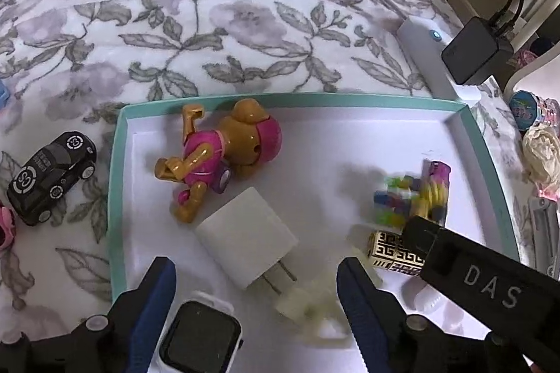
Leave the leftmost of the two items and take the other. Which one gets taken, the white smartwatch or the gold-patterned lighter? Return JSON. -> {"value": "the gold-patterned lighter"}
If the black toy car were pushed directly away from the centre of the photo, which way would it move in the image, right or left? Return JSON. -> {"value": "left"}
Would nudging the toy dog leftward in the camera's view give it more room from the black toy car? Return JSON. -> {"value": "no"}
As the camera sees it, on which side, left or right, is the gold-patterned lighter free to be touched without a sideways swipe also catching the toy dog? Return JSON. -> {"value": "right"}
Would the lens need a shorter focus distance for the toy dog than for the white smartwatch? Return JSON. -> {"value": "no"}
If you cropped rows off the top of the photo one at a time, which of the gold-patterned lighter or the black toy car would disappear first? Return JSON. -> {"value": "the black toy car"}
